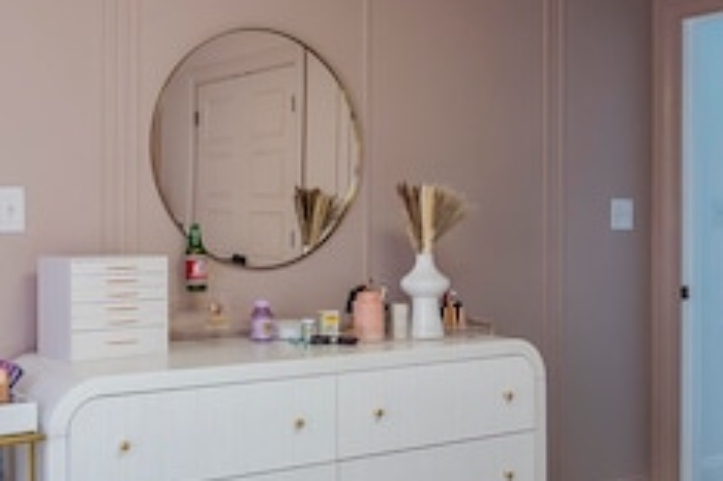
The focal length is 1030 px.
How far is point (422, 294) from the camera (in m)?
3.131
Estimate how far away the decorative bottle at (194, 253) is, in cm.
311.7
